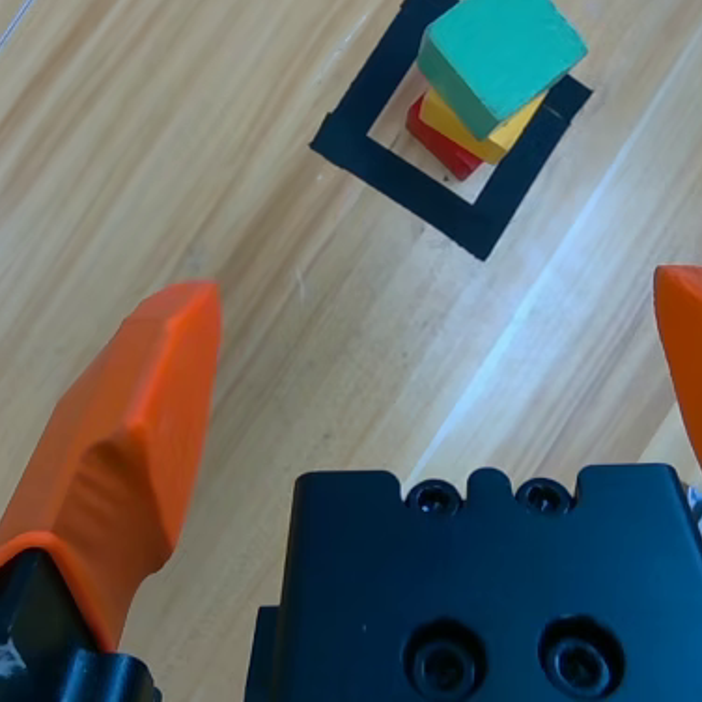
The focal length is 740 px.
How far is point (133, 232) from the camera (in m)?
0.36
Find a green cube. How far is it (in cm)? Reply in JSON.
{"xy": [501, 47], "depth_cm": 24.5}
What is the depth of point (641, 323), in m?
0.36
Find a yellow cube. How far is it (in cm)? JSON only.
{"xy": [439, 114], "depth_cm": 29.5}
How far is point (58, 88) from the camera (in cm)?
35.8
